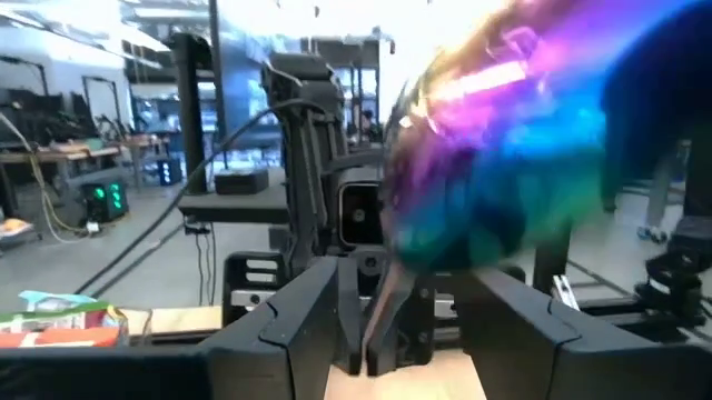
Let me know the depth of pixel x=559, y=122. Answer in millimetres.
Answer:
Roughly 72 mm.
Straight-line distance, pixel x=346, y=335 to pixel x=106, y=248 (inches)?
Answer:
Roughly 158.3 in.
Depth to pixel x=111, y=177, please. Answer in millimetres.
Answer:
Roughly 4392 mm.
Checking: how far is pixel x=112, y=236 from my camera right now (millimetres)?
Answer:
Roughly 3681 mm.
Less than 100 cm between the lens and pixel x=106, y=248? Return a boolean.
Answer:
False
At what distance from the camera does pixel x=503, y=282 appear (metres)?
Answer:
Roughly 0.083 m.
